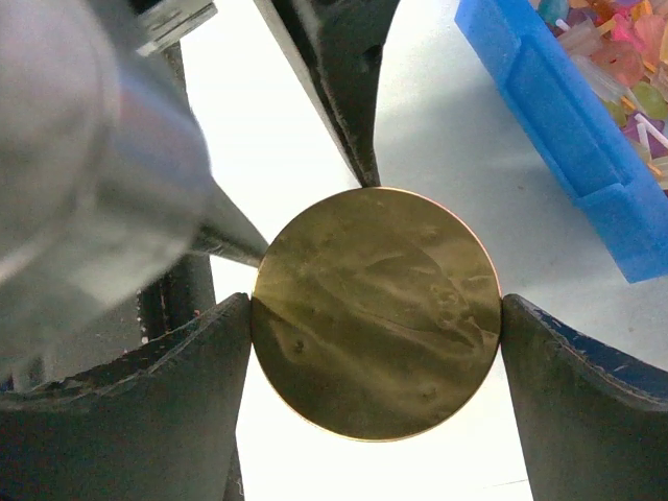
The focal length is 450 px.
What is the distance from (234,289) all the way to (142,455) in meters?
0.136

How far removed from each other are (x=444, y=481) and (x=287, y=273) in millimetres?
122

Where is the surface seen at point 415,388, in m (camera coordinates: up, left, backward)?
(-0.042, -0.025, -0.133)

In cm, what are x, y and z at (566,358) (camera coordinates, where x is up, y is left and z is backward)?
(-2.3, -4.9, -9.0)

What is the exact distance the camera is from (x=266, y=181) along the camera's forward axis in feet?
0.748

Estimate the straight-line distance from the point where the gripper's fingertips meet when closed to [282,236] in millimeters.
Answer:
39

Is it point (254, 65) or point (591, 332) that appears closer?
point (591, 332)

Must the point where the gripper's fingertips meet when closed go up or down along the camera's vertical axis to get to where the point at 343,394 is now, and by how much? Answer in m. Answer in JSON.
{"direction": "down", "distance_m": 0.025}

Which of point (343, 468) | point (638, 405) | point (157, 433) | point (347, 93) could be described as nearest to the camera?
point (638, 405)

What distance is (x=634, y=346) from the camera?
0.665ft

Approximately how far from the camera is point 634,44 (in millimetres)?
188

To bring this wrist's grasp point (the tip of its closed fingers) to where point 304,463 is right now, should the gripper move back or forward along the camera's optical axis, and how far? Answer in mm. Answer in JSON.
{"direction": "forward", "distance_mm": 50}

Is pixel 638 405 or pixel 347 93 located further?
pixel 347 93

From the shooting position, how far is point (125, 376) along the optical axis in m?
0.088

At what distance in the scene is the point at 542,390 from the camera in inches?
4.09

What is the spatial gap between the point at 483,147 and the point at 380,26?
0.151m

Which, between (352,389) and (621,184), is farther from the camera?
(621,184)

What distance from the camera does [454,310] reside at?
138 millimetres

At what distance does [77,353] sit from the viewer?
0.210 metres

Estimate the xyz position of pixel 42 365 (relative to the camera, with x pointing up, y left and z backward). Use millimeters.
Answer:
(-51, 127, -209)

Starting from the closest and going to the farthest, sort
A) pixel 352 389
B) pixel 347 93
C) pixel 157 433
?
pixel 157 433
pixel 347 93
pixel 352 389

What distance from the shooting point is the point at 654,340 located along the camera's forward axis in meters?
0.203

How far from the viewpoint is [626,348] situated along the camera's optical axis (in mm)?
203

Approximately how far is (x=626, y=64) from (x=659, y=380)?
6.67 inches

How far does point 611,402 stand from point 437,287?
0.071 metres

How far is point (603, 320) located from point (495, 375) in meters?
0.061

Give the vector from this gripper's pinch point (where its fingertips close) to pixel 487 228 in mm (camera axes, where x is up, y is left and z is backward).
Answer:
(29, -63, -70)
